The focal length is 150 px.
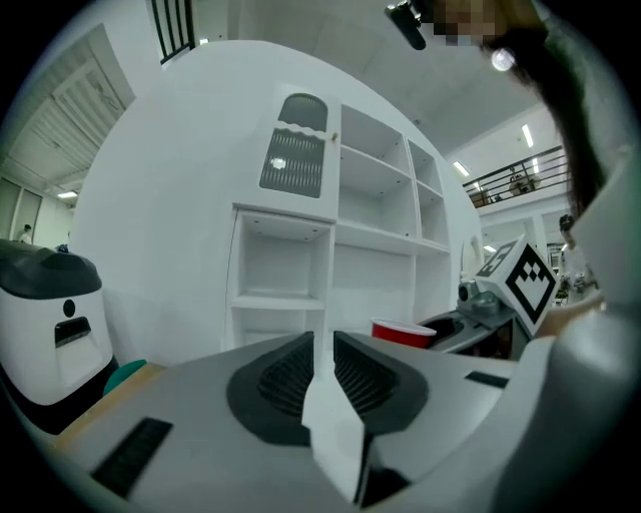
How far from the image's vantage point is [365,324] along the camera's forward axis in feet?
2.390

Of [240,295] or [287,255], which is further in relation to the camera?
[287,255]

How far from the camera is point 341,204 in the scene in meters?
0.737

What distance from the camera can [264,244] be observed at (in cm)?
59.7

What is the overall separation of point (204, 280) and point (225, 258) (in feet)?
0.930

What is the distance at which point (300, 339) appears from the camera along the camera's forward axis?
0.314 ft

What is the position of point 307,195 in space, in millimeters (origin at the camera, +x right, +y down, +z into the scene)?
(-38, -177, 419)

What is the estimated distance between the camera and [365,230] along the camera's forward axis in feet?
1.635

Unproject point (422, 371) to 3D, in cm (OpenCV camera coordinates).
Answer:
(4.2, 4.8, 4.7)

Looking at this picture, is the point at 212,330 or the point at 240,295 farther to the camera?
the point at 212,330

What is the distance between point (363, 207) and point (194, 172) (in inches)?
33.66

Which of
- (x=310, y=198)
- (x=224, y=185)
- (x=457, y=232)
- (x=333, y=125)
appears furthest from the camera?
(x=457, y=232)

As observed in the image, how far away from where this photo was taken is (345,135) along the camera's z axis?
0.719 meters

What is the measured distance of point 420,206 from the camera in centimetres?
82.5

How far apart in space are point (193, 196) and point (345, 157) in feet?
2.186

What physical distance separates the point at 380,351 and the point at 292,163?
0.495m

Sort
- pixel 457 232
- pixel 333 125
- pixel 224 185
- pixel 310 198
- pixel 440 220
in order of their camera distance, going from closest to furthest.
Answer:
pixel 310 198, pixel 333 125, pixel 224 185, pixel 440 220, pixel 457 232

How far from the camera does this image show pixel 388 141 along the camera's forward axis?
0.710 m

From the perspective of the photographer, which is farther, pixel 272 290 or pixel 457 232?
pixel 457 232

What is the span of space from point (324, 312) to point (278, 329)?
279 millimetres

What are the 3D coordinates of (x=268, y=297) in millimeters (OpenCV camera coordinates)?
(-174, 135, 481)

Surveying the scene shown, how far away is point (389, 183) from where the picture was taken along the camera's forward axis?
681mm

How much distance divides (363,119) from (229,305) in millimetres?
972
